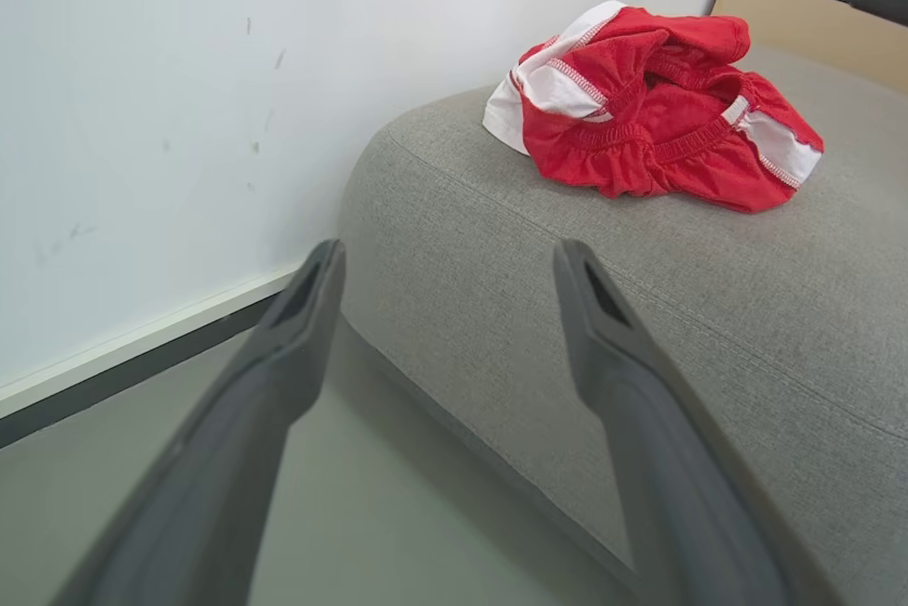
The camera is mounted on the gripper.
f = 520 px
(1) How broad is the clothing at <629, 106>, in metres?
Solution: 0.135
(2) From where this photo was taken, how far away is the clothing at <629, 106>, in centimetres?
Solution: 41.2
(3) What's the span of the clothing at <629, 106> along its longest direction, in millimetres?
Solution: 253
